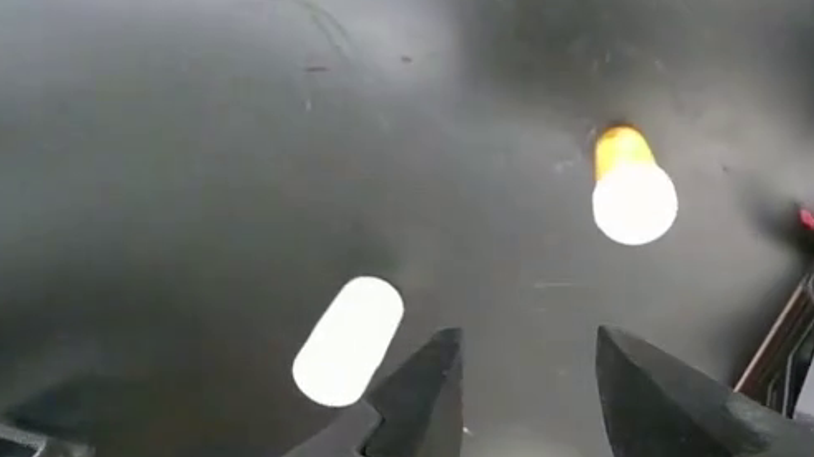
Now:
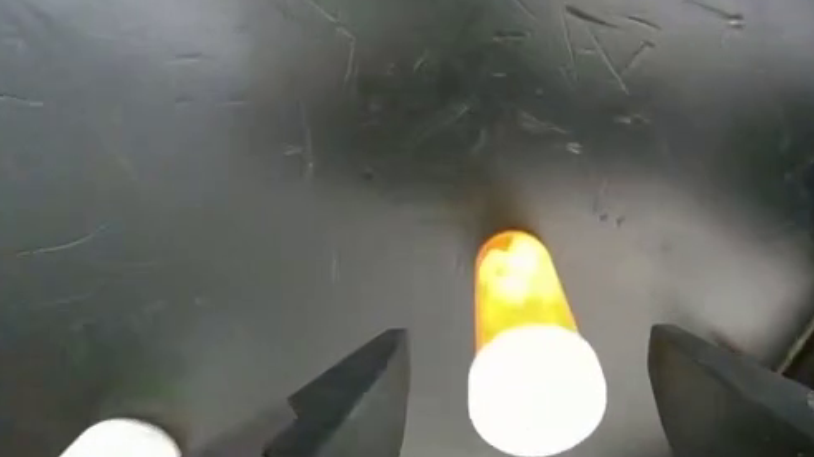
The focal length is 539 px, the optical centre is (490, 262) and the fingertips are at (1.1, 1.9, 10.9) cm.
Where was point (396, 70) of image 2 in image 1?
[538, 24]
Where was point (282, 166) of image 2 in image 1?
[470, 103]
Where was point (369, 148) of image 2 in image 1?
[523, 81]
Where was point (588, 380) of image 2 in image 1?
[662, 194]
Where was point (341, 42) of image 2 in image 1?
[505, 12]
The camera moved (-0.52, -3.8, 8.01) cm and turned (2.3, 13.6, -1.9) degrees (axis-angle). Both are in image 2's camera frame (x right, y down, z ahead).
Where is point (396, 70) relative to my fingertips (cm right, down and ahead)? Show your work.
Same point in image 1: (538, 24)
Lens distortion: small, but the point shifts too little to triangulate reliably
Depth by eye ≈ 14.2 cm
Right of the camera = (x − centre x) × depth ÷ focal length = (396 − 490) × 14.2 ÷ 539 = -2.5 cm
Down from the camera = (y − centre y) × depth ÷ focal length = (70 − 262) × 14.2 ÷ 539 = -5.1 cm
Offset = (right, down, depth) − fingertips = (-2.5, -5.1, 14.2) − (1.1, 1.9, 10.9) = (-3.6, -7.0, 3.3) cm
Between the fingers? no
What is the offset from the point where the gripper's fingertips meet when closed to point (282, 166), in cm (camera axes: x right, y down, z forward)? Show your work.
Same point in image 1: (470, 103)
Lens distortion: small
Without the rotation = (470, 103) rotated by (-2.3, -13.6, 1.9) degrees = (344, 118)
Shift in x = 344 − 282 = 62 px
Pixels from centre = 344 − 490 = -146 px
Depth = (focal length × move right − pixels from centre × move ahead) ÷ shift = (539 × (-0.52) − (-146) × 8.01) ÷ 62 = (-280.28 − (-1169.46)) ÷ 62 = 889.18 ÷ 62 = 14.3 cm
Right of the camera = (x − centre x) × depth ÷ focal length = (282 − 490) × 14.3 ÷ 539 = -5.5 cm
Down from the camera = (y − centre y) × depth ÷ focal length = (166 − 262) × 14.3 ÷ 539 = -2.5 cm
Offset = (right, down, depth) − fingertips = (-5.5, -2.5, 14.3) − (1.1, 1.9, 10.9) = (-6.6, -4.4, 3.4) cm
Between the fingers? no
